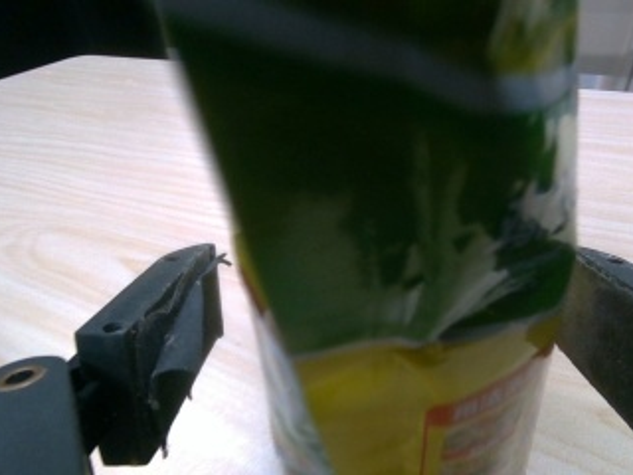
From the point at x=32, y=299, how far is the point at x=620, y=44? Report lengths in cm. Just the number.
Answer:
166.8
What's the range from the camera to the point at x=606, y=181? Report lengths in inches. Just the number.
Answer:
9.8
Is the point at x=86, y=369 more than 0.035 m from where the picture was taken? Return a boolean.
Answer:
true
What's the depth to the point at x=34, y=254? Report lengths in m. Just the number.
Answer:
0.257
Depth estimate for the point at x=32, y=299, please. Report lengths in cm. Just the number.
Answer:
22.5
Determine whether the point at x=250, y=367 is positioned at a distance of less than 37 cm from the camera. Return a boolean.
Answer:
true
